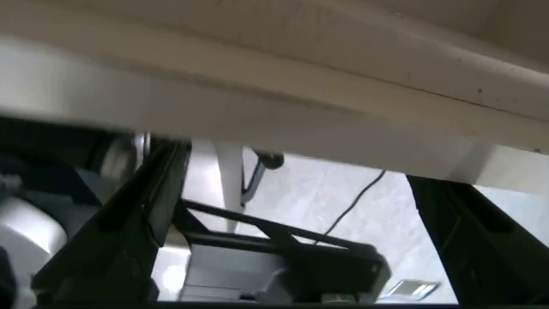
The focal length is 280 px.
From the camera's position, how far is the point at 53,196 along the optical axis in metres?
0.250

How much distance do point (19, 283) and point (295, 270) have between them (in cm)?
26.2

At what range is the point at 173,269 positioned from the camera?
26.1 centimetres

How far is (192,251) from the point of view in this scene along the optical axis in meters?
0.262

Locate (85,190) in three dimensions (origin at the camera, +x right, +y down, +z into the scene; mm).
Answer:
(-176, 34, 262)

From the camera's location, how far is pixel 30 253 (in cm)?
25.0

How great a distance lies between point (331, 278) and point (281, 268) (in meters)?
0.056

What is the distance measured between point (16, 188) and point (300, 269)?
0.275 metres

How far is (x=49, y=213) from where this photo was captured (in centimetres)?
25.4

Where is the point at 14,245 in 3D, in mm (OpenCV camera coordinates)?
(-228, 81, 246)

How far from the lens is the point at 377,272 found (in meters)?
0.312

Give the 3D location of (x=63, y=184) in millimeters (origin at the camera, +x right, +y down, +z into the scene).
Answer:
(-194, 29, 258)

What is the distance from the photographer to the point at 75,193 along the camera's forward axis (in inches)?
10.09

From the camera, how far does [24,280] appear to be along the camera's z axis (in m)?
0.258

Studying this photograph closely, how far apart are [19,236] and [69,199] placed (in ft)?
0.162

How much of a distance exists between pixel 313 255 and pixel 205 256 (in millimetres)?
111

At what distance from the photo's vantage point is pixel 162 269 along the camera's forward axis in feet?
0.849
